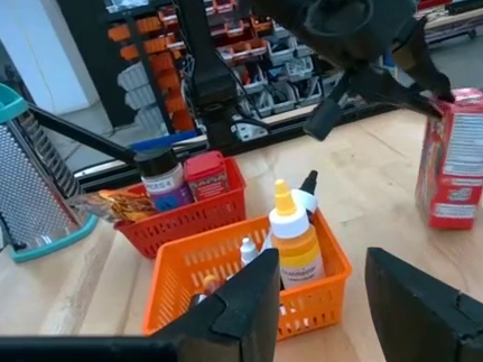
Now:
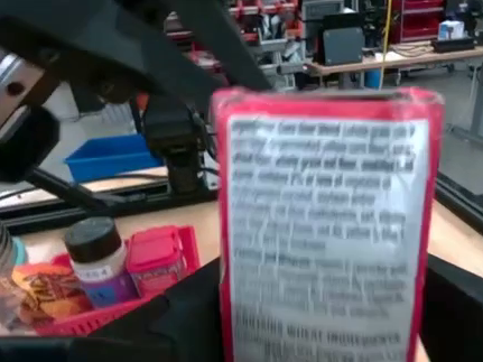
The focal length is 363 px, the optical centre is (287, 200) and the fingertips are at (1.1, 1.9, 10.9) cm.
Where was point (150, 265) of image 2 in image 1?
[203, 173]
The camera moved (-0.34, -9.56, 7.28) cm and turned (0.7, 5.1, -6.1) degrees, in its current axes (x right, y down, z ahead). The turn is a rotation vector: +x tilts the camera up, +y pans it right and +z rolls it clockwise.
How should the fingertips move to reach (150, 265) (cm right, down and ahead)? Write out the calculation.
Same point in image 1: (203, 173)
Lens distortion: small
Without the rotation = (203, 173) rotated by (-0.7, -5.1, 6.1) degrees = (172, 166)
Shift in y = 166 - 265 = -99 px
Pixels from centre = 166 - 200 = -34 px
Depth = (focal length * move down - pixels from centre * move ahead) / shift = (363 * (-9.56) - (-34) * 7.28) / (-99) = (-3470.28 - (-247.52)) / (-99) = -3222.76 / (-99) = 32.6 cm
Right of the camera = (x - centre x) * depth / focal length = (150 - 287) * 32.6 / 363 = -12.3 cm
Down from the camera = (y - centre y) * depth / focal length = (265 - 200) * 32.6 / 363 = 5.8 cm
From the fingertips = (right, down, depth) - fingertips = (-12.3, 5.8, 32.6) - (1.1, 1.9, 10.9) = (-13.4, 3.9, 21.7) cm
Between the fingers? no
